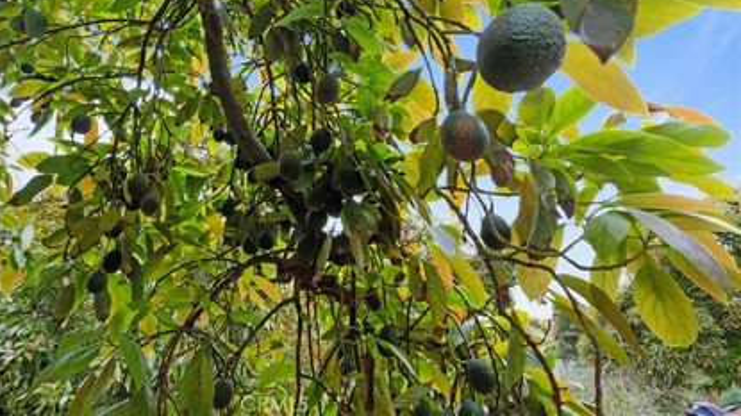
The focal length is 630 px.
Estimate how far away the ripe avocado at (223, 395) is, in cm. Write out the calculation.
Endpoints: (225, 378), (222, 409)
True size ≈ 3.9 cm
Apparent size = √((225 − 222)² + (409 − 378)²) = 31 px
Depth = focal length × true size ÷ apparent size = 630 × 3.9 ÷ 31 = 79.3 cm
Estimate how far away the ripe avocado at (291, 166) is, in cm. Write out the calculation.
Endpoints: (291, 152), (291, 181)
True size ≈ 3.6 cm
Apparent size = 181 − 152 = 29 px
Depth = focal length × true size ÷ apparent size = 630 × 3.6 ÷ 29 = 78.2 cm
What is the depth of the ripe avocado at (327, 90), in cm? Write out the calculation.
Endpoints: (327, 73), (327, 104)
True size ≈ 4.0 cm
Apparent size = 104 − 73 = 31 px
Depth = focal length × true size ÷ apparent size = 630 × 4.0 ÷ 31 = 81.3 cm
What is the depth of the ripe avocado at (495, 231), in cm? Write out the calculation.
Endpoints: (494, 213), (494, 250)
True size ≈ 3.6 cm
Apparent size = 250 − 213 = 37 px
Depth = focal length × true size ÷ apparent size = 630 × 3.6 ÷ 37 = 61.3 cm
